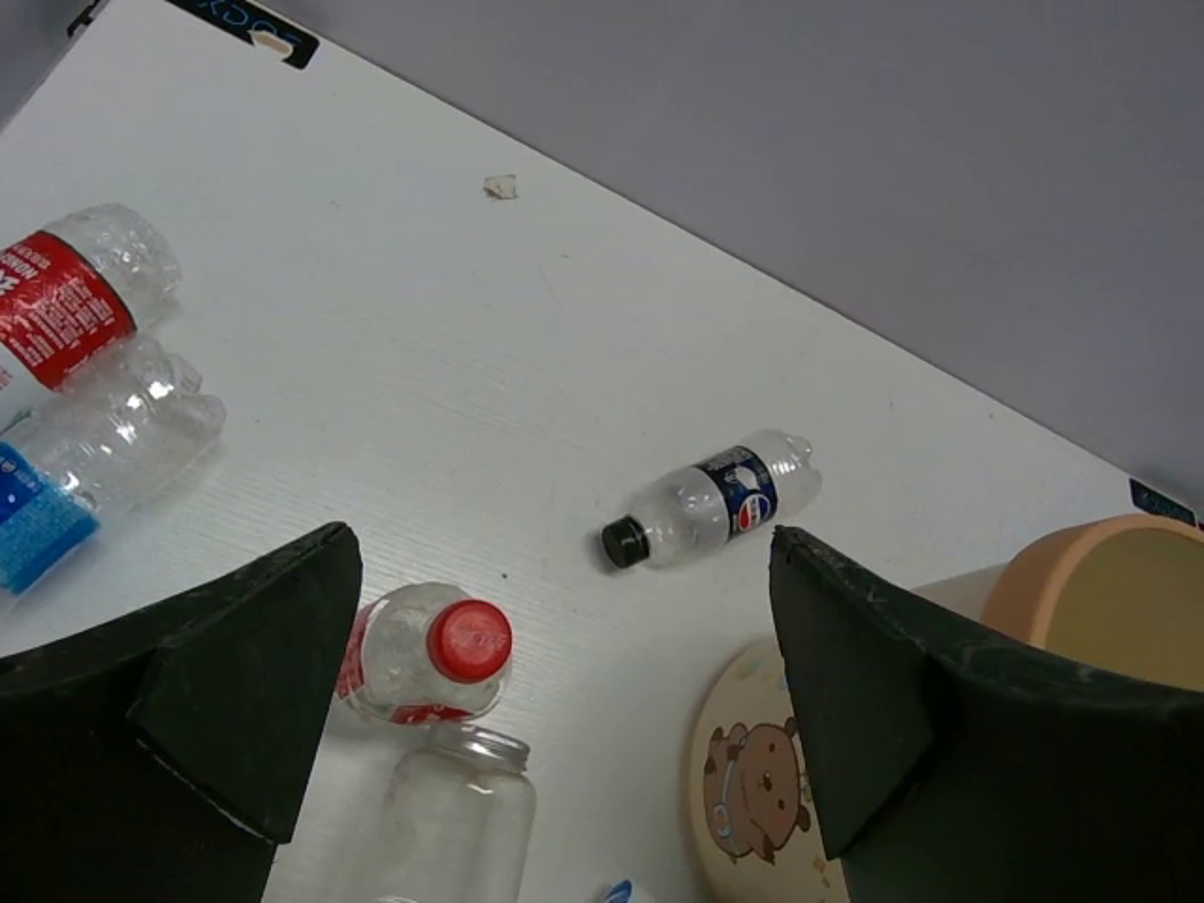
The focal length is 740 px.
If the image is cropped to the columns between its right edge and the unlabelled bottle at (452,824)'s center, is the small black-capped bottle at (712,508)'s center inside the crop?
yes
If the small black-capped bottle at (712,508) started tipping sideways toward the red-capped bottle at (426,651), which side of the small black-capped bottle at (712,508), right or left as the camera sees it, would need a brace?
left
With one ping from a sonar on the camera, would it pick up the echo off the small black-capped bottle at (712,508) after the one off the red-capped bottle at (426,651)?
yes
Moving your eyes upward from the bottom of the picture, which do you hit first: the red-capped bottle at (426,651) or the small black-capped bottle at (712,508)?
the red-capped bottle
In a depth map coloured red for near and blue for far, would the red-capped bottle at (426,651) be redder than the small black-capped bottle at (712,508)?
yes
